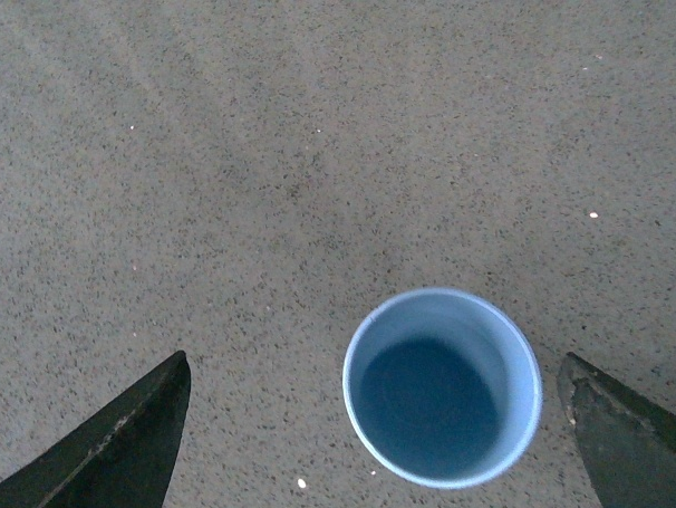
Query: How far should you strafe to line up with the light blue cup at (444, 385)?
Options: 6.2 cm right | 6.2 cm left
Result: 6.2 cm right
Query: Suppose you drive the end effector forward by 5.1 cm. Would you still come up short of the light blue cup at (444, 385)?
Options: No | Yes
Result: Yes
